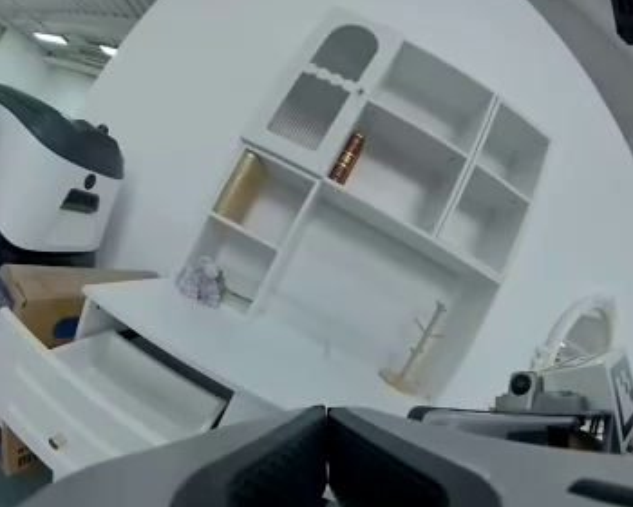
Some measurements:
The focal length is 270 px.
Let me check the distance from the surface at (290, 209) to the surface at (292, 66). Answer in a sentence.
From the surface at (290, 209) to the surface at (292, 66) it is 521 mm.

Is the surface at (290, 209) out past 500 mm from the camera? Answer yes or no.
Yes.

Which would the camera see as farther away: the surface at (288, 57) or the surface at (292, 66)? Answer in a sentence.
Between the surface at (288, 57) and the surface at (292, 66), the greater distance from the camera belongs to the surface at (288, 57).

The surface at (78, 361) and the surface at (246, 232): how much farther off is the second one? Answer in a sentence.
Depth-wise, the surface at (246, 232) exceeds the surface at (78, 361) by 375 mm.

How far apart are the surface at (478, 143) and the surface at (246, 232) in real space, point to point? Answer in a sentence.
A string stretched from the surface at (478, 143) to the surface at (246, 232) would measure 842 mm.

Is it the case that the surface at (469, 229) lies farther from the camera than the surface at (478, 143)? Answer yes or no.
Yes.

